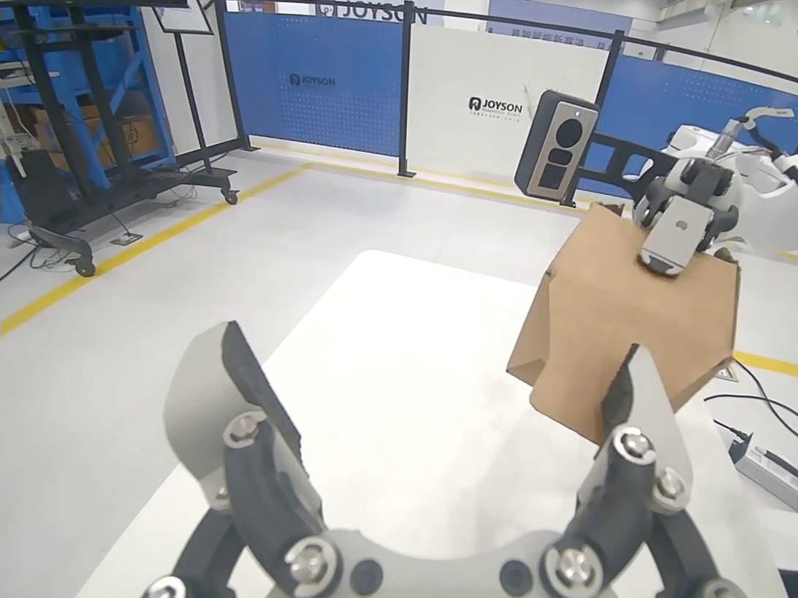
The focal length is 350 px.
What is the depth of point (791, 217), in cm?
26.7
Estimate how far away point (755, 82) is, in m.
2.32
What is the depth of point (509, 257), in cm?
207.6
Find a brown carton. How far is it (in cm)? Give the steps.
Pixel: (599, 302)
Edges: (534, 297), (714, 374)
Span in pixels = sqrt((714 - 534)^2 + (374 - 297)^2) = 196 px
Actual span: about 7.6 cm
Depth = focal length * actual span / span in pixels = 350 * 7.6 / 196 = 13.6 cm
